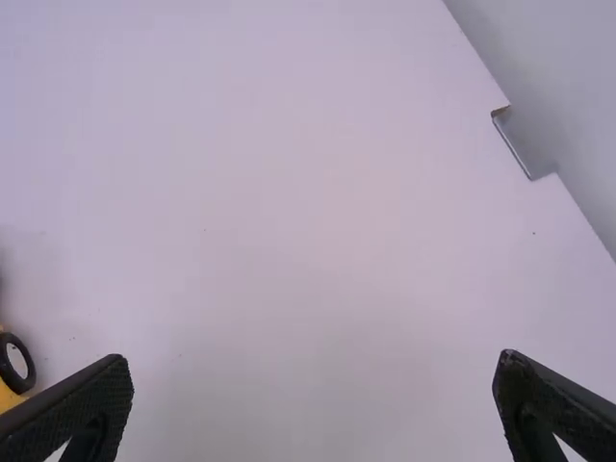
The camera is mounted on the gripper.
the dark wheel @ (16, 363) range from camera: 15.2 cm
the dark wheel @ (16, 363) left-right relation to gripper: left
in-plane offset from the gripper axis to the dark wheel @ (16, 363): left by 12.0 cm and down by 4.1 cm
